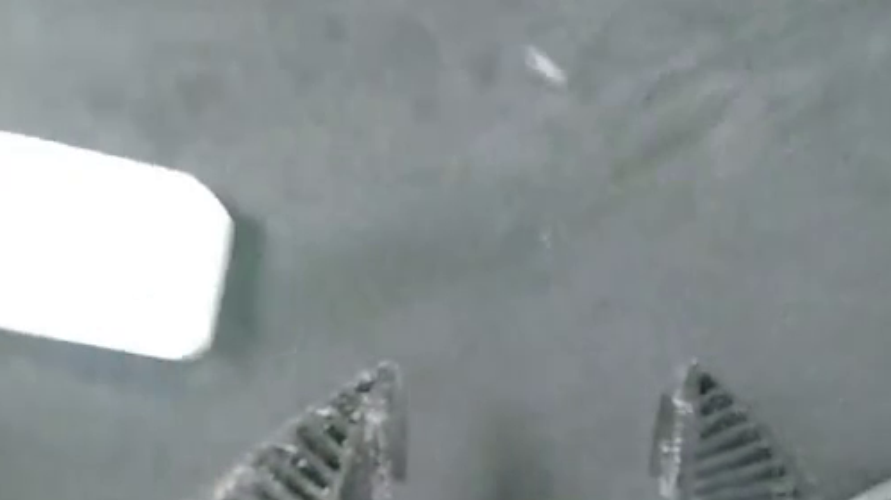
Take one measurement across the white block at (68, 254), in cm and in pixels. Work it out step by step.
Actual size ≈ 3.5 cm
Edges: (50, 337), (91, 151)
Apparent size = √((91 - 50)² + (337 - 151)²) = 190 px
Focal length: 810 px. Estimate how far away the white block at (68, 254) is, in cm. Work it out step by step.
Depth = focal length · actual size / apparent size = 810 · 3.5 / 190 = 14.9 cm
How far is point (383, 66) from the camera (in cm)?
17.2
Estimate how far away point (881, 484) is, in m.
0.18
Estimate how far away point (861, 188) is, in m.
0.18
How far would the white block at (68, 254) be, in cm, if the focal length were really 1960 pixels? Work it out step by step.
Depth = focal length · actual size / apparent size = 1960 · 3.5 / 190 = 36.1 cm
